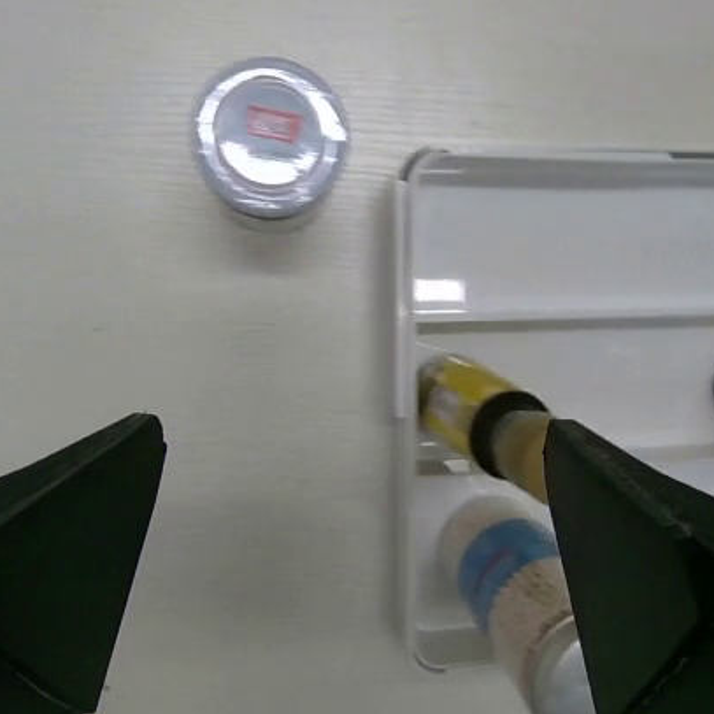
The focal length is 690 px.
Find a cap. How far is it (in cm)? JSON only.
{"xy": [272, 125], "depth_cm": 26.9}
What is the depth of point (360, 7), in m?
0.360
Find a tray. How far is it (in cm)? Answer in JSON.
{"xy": [600, 278], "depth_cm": 38.6}
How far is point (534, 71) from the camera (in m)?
0.376
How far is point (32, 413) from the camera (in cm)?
35.7
